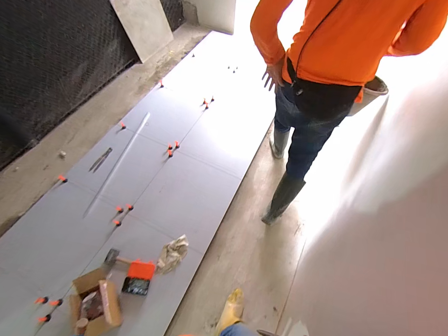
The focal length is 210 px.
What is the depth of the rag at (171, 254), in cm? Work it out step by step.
Endpoints: (185, 234), (156, 274)
Physical span ≈ 30.5 cm
Span in pixels = √((185 − 156)² + (274 − 234)²) = 49 px
Depth = focal length × physical span / span in pixels = 210 × 30.5 / 49 = 130.7 cm
